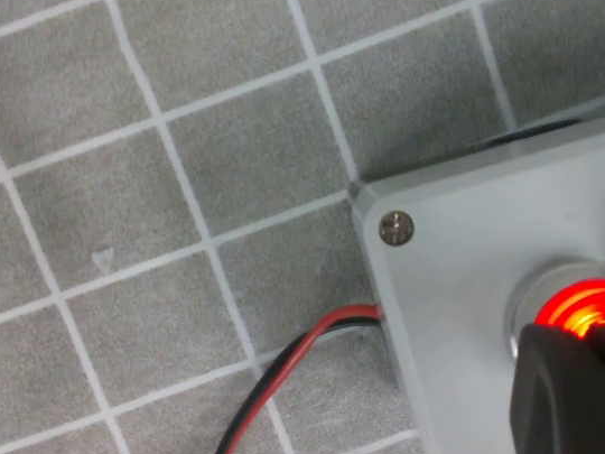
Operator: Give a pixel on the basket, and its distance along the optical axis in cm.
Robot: no basket visible
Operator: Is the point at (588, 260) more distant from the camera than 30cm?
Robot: no
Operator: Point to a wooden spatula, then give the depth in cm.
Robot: not visible
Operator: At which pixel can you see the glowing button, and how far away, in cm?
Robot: (593, 305), 12cm
